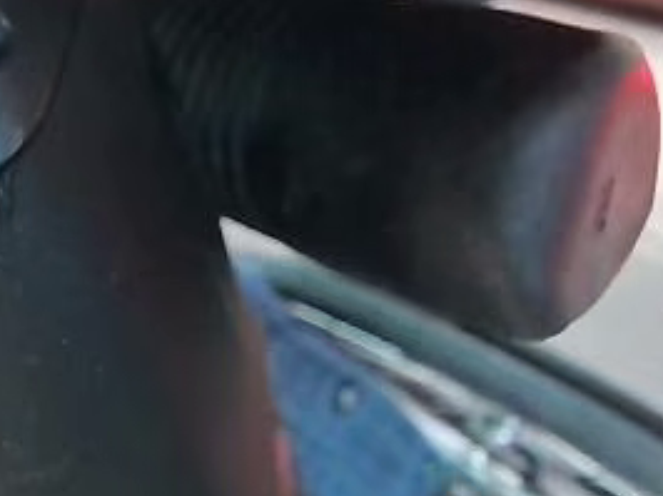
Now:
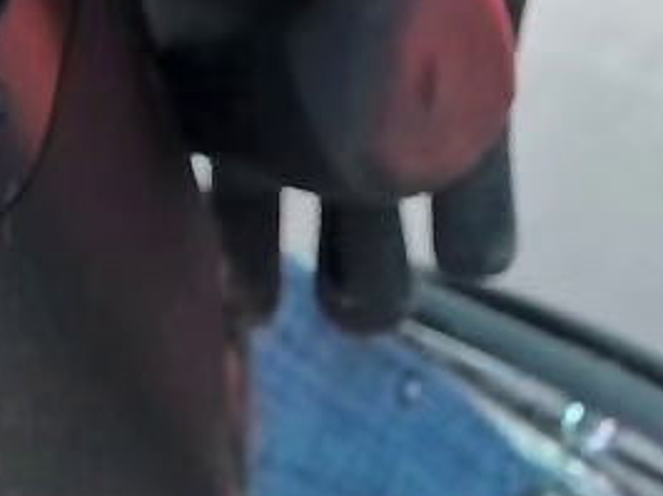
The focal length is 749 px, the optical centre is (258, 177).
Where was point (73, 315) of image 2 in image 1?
on the gripper
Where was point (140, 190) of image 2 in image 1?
on the gripper
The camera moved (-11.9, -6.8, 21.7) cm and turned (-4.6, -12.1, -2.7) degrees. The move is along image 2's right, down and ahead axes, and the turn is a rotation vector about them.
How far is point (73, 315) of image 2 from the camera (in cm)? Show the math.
In image 1: it moves with the camera, so can't triangulate
Depth by eye ≈ 6.5 cm
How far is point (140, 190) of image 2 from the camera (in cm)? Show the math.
In image 1: it moves with the camera, so can't triangulate
Depth by eye ≈ 6.8 cm
